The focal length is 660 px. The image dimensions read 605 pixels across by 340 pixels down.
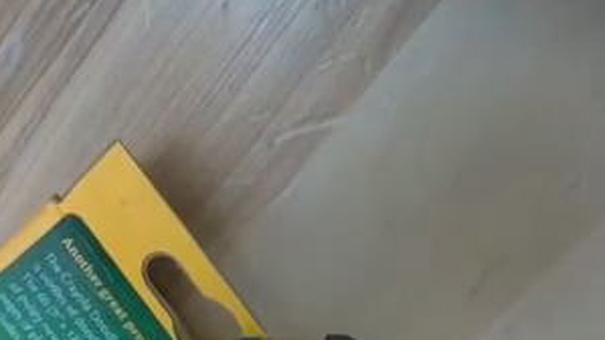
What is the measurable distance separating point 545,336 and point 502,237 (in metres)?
0.019

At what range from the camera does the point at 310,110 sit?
0.118 m

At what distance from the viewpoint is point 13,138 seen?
0.127 m

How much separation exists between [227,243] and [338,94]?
0.111 feet

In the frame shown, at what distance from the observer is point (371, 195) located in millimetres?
118

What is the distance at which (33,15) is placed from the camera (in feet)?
0.406

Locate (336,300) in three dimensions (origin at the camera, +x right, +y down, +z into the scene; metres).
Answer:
(0.006, 0.024, 0.120)

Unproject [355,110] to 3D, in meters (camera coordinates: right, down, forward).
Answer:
(0.009, -0.010, 0.117)

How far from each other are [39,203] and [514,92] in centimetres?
9.0

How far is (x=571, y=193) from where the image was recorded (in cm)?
11.3

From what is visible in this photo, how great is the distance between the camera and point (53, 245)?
0.358 feet

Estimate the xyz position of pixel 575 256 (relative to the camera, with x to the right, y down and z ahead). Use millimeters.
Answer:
(46, 15, 114)

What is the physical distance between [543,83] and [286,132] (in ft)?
0.141

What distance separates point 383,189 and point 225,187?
29 millimetres

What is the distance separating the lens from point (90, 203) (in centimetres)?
10.9

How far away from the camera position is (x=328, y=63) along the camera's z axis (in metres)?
0.117

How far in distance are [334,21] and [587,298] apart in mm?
64

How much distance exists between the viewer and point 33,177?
0.416 feet
